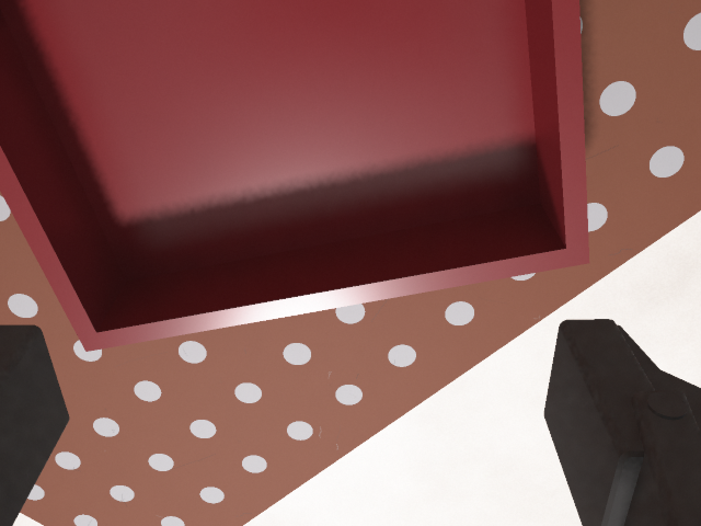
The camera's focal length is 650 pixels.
Of the point at [374, 269] and the point at [573, 285], the one in front from the camera's view is the point at [374, 269].
Between the point at [690, 330] and the tray seen at [287, 152], the distance is 17.2 cm.
Seen from the camera, the tray seen at [287, 152] lies at a depth of 21.7 cm.
The range from the camera to the point at [393, 119] is 21.1 cm.
Judging by eye, the point at [382, 151] is 21.6 cm from the camera.
In this image, the depth of the point at [690, 330] is roughly 25.6 cm.
The segment joining the point at [393, 119] and the point at [257, 201] has a length of 5.5 cm.
